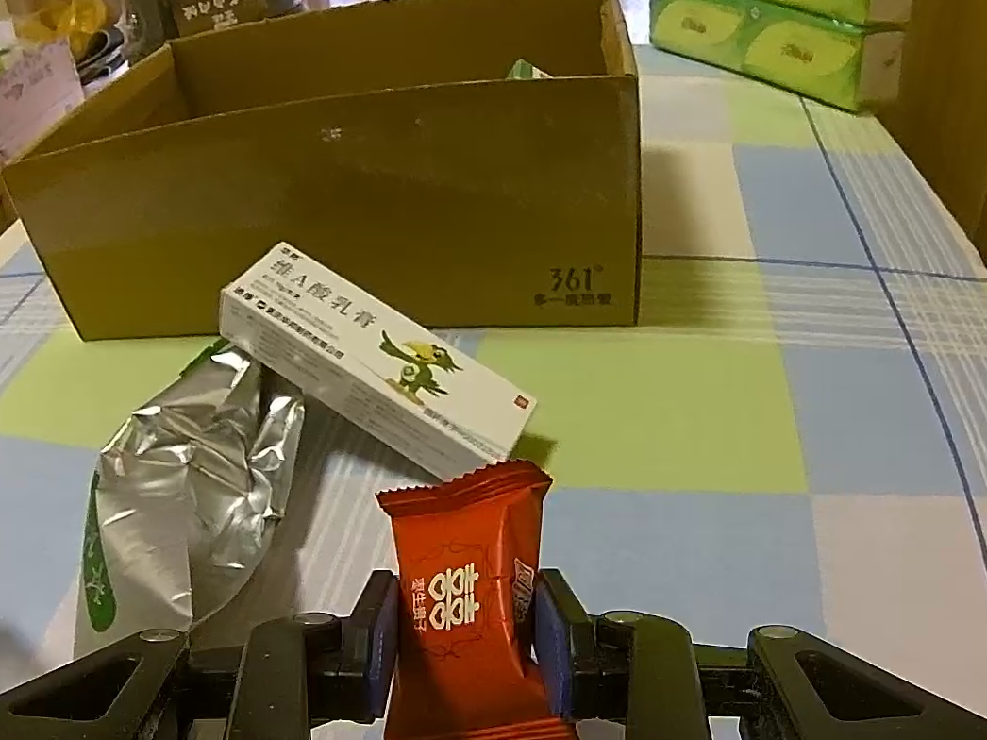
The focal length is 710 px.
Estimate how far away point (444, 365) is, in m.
0.307
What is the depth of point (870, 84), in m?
0.563
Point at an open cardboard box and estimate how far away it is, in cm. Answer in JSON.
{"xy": [336, 217], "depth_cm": 35.6}
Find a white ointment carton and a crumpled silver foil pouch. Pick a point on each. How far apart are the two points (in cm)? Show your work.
White ointment carton: at (374, 366), depth ~ 29.3 cm
Crumpled silver foil pouch: at (202, 482), depth ~ 28.3 cm
Offset across the image ~ 8.8 cm
Depth offset = 29.3 - 28.3 = 1.0 cm
Total distance = sqrt(offset across the image**2 + depth offset**2) = sqrt(8.8**2 + 1.0**2) = 8.9 cm
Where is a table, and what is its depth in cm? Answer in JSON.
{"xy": [798, 426], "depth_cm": 31.4}
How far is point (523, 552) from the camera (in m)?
0.126
